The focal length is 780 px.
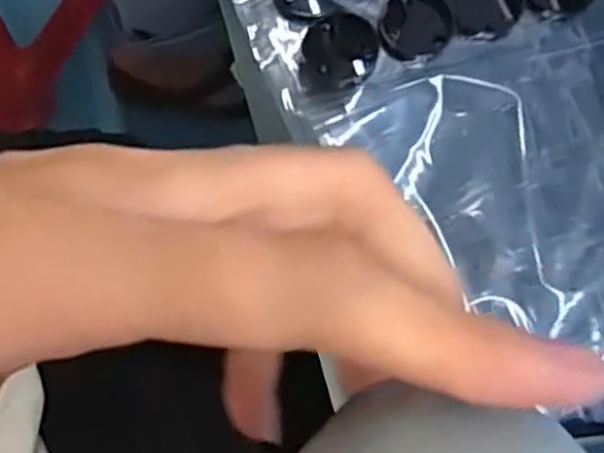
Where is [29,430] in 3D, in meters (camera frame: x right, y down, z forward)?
(-0.145, 0.108, 0.424)

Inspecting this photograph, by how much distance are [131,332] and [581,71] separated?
25.8 cm

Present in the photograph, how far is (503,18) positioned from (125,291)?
0.251 m

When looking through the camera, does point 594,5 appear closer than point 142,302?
No

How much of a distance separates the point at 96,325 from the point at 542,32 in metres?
0.261

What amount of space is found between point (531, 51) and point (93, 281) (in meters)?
0.253

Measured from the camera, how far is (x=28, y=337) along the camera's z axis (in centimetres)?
11.1

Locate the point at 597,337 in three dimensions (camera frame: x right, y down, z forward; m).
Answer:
(0.105, 0.039, 0.286)

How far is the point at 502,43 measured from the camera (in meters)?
0.316

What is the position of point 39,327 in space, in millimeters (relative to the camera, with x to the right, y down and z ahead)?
(-37, 14, 110)

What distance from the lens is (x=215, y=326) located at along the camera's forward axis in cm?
11.2

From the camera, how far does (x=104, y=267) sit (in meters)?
0.110

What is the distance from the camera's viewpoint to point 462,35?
31.4cm

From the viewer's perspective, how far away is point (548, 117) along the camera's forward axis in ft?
1.032

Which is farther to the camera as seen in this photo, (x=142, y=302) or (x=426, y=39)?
(x=426, y=39)

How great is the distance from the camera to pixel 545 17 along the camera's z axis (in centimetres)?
32.0

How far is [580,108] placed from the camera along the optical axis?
315 millimetres

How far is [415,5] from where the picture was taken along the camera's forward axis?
31.2cm
